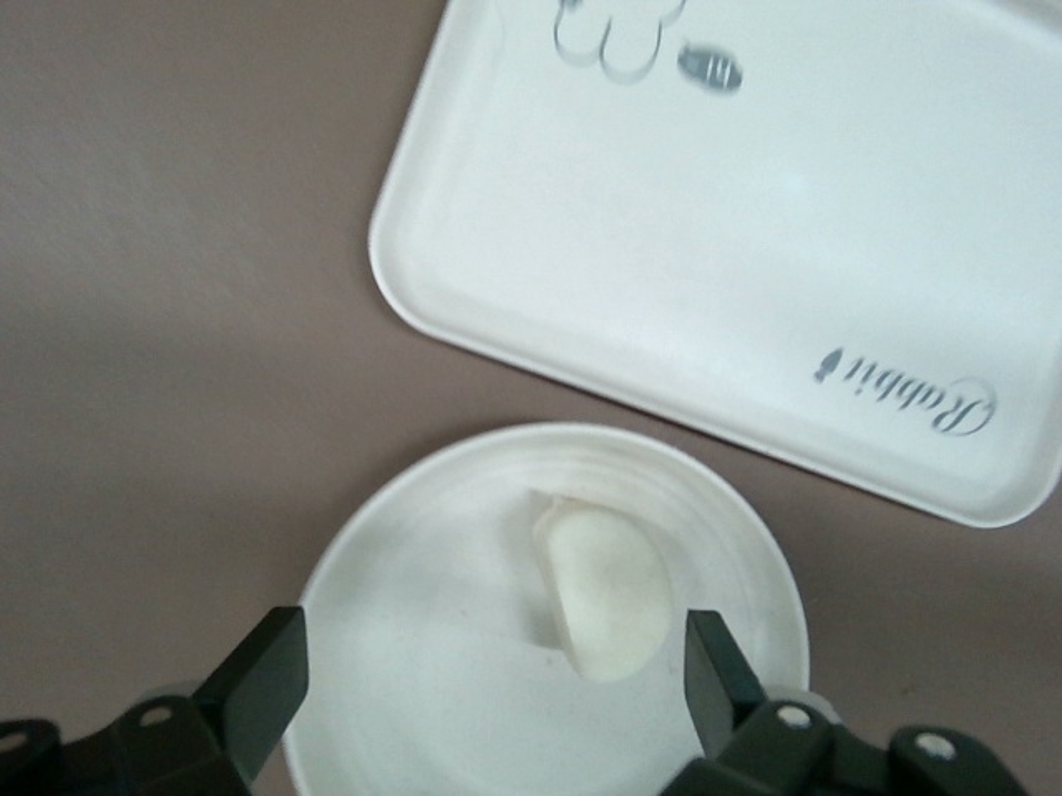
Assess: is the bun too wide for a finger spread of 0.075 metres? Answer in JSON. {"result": false}
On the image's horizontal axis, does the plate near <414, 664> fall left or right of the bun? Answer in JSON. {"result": "left"}
